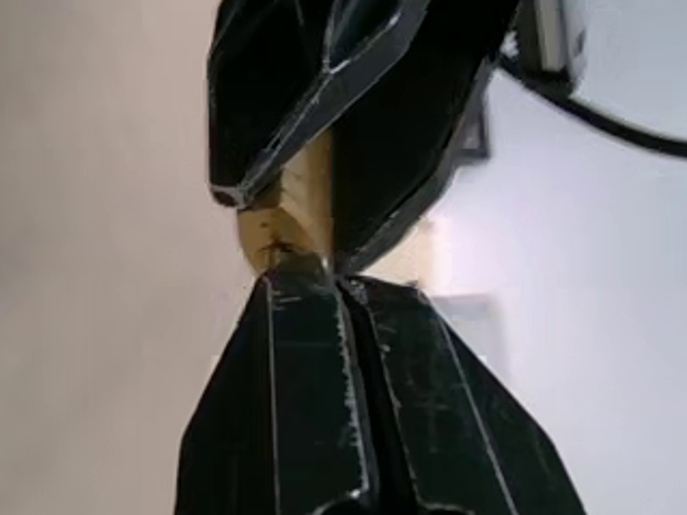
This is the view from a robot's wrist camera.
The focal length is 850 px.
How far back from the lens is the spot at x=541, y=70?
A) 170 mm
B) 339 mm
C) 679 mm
A
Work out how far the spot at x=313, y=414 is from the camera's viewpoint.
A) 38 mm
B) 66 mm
B
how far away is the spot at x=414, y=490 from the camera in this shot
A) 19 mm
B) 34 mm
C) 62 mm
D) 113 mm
C
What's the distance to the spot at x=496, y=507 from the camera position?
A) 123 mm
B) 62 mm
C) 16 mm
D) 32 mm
B
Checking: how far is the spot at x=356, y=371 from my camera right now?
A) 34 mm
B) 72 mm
B
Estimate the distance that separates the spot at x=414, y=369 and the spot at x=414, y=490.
13 mm
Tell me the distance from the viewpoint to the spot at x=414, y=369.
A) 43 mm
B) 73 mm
B
